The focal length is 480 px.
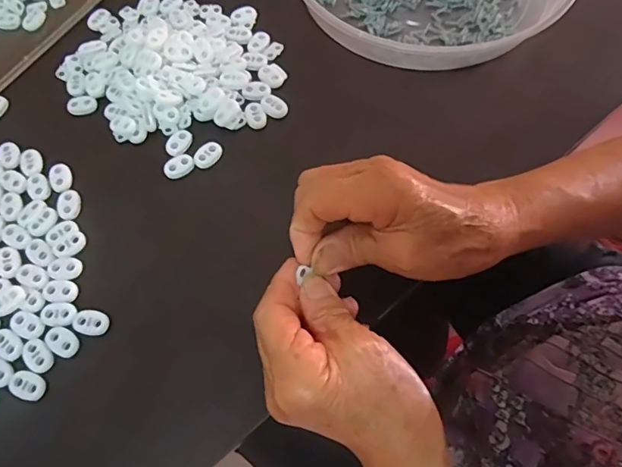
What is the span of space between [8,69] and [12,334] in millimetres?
228

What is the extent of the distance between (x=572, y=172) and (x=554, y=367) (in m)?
0.122

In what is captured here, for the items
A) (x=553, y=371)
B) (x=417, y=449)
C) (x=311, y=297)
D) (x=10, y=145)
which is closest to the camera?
(x=417, y=449)

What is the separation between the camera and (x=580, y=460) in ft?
0.946

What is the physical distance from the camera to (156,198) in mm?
342

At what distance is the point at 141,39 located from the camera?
38.4 centimetres

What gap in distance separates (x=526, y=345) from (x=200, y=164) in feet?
0.878

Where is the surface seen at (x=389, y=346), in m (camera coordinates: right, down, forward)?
(0.039, 0.057, 0.246)

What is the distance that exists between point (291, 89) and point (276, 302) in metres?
0.196

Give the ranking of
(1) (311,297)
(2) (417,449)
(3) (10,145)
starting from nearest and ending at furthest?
(2) (417,449)
(1) (311,297)
(3) (10,145)

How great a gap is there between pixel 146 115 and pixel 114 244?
103mm

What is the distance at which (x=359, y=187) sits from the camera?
0.246 meters

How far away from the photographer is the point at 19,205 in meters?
0.328

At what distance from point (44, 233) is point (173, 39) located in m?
0.182

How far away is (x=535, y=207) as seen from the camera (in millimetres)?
267

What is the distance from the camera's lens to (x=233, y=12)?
1.340ft

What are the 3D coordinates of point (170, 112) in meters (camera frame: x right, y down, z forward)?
(-0.106, -0.092, 0.358)

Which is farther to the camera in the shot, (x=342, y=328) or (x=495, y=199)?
(x=495, y=199)

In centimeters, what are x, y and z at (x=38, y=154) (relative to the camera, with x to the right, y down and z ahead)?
(-20.5, -5.9, 34.7)

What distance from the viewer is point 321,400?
0.721 feet

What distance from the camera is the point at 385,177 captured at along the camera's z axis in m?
0.243

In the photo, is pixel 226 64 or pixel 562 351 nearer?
pixel 562 351

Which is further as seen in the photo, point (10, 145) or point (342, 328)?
point (10, 145)
